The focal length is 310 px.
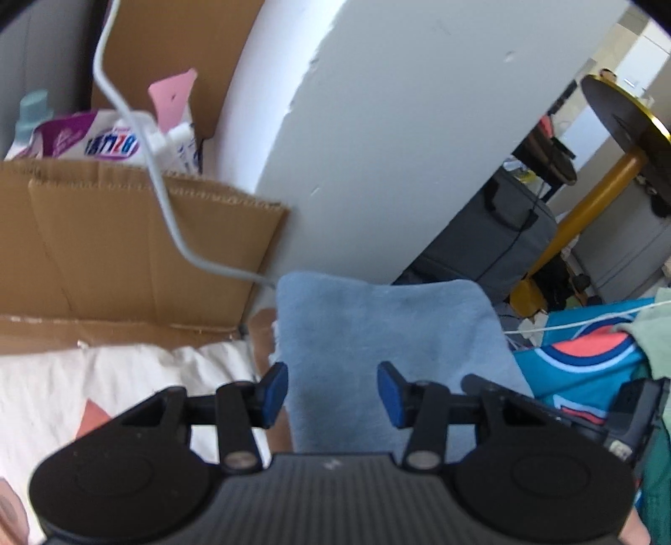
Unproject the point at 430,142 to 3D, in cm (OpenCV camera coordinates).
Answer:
(8.4, -13.3, 23.7)

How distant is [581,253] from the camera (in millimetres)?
1939

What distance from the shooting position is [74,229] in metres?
0.196

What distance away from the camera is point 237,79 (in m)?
0.358

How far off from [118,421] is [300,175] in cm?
22.1

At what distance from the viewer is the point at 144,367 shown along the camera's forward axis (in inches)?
11.17

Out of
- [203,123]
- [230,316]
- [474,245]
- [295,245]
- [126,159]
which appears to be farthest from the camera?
[474,245]

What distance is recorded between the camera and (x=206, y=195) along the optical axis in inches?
8.13

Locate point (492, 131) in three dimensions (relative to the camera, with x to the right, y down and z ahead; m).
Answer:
(0.149, -0.155, 0.235)

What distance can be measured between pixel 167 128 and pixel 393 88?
22.9 centimetres

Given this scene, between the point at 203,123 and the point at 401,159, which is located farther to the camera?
the point at 203,123

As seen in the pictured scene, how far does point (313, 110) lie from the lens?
7.50 inches

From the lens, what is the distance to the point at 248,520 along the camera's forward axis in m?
0.043

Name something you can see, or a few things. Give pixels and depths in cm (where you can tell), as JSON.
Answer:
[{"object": "white wall", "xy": [399, 125], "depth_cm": 21.6}, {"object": "grey suitcase", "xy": [498, 239], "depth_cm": 58.8}, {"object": "round gold-legged table", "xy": [605, 193]}]

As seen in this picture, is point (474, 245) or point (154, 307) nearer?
point (154, 307)

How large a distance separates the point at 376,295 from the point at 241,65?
1.279 feet

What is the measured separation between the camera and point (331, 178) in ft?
0.817

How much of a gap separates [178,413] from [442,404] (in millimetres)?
75
